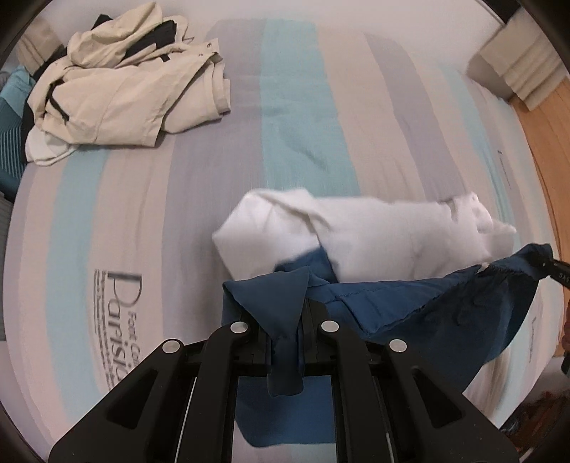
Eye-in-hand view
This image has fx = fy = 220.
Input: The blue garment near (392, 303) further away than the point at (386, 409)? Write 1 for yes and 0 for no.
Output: 1
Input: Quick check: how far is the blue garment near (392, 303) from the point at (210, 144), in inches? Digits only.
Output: 11.8
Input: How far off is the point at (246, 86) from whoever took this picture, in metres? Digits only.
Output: 0.331
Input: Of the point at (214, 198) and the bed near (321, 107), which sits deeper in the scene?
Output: bed near (321, 107)
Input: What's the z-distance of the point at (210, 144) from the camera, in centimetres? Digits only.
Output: 29.0
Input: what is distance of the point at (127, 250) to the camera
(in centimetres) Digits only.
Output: 23.6
